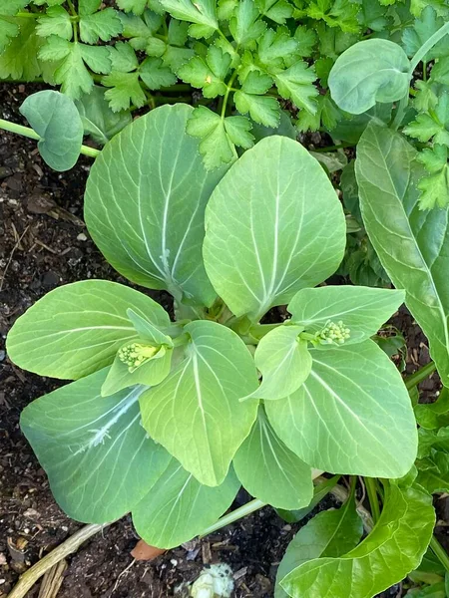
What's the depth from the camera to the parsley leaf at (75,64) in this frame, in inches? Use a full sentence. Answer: In camera coordinates, the parsley leaf at (75,64) has a depth of 24.2 inches.
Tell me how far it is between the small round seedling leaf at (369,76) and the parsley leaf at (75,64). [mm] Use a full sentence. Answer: The 3D distance between the small round seedling leaf at (369,76) and the parsley leaf at (75,64) comes to 176 millimeters.
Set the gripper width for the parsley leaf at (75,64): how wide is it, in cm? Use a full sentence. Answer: A gripper closing on the parsley leaf at (75,64) needs an opening of about 4.2 centimeters.
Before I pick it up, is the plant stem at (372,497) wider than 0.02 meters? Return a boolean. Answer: False
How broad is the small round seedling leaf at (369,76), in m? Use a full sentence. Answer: The small round seedling leaf at (369,76) is roughly 0.048 meters across.
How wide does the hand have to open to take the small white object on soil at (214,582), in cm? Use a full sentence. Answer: In reality, the small white object on soil at (214,582) is 2.5 centimeters wide.
